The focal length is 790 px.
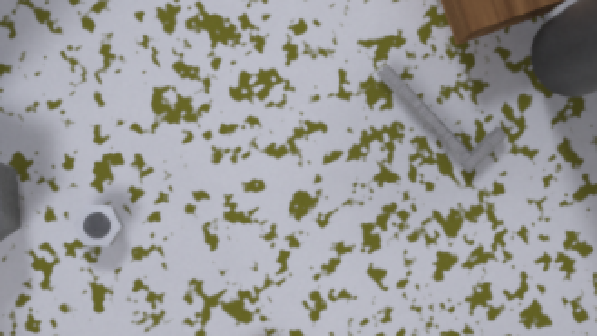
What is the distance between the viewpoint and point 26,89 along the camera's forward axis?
0.258 metres

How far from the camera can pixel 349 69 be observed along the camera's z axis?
263 millimetres

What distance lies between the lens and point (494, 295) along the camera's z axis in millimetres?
260

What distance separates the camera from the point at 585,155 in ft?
0.866

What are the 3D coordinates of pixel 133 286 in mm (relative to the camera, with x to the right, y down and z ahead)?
(-53, 38, 256)

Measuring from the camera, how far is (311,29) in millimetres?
263

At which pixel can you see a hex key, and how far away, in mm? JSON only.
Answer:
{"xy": [440, 128], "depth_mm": 258}

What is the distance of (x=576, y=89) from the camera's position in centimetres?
25.2

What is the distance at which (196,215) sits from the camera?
0.846ft

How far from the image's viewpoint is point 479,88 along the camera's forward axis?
0.264 meters

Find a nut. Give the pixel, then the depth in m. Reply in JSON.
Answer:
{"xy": [86, 231], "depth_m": 0.251}

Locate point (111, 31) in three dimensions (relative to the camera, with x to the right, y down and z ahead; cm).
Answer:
(-6.1, -4.4, 26.0)
